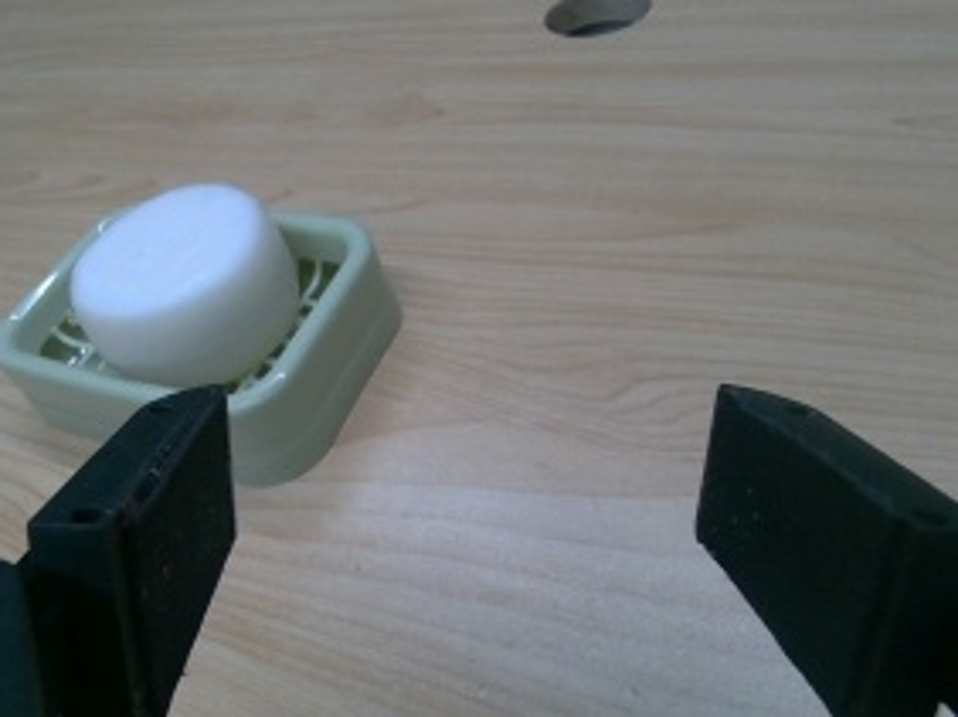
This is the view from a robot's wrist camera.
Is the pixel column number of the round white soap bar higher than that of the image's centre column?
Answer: No
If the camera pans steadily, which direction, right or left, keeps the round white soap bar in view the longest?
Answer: Left
